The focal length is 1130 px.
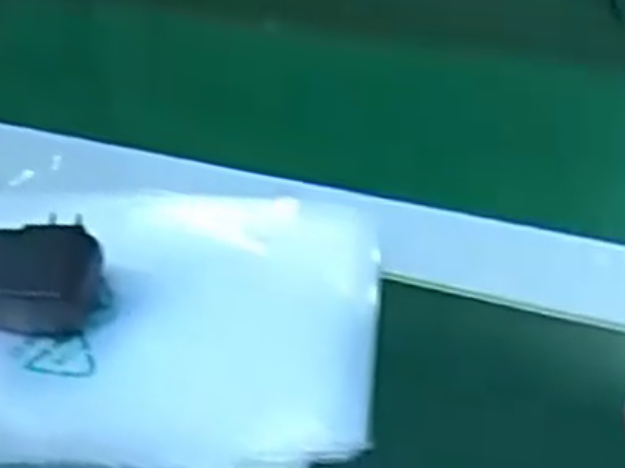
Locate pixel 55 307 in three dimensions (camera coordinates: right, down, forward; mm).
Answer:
(-112, 32, 494)

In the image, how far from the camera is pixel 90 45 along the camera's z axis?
3.580ft

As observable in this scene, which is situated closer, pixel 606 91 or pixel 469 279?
pixel 469 279

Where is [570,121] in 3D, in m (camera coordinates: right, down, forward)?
(0.200, -0.087, 0.872)

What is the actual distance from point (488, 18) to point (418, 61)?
0.247ft

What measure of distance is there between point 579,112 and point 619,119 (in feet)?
0.11

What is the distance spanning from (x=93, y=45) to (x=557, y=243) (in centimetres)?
65.4

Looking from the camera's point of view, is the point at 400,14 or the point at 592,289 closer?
the point at 592,289

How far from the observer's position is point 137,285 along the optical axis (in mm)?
508

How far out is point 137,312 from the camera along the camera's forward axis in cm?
50.0

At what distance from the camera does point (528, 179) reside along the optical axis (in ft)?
2.90

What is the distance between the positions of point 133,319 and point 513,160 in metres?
0.45

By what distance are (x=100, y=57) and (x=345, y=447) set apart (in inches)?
29.30

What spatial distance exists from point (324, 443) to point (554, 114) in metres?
0.50

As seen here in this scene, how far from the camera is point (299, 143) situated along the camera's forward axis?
2.712 feet

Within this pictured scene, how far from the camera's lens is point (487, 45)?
855mm

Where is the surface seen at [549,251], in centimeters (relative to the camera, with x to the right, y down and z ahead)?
(11.7, 0.8, 55.9)

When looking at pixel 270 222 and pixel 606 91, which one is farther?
pixel 606 91

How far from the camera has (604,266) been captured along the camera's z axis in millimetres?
561

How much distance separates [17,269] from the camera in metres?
0.50

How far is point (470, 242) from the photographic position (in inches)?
21.54
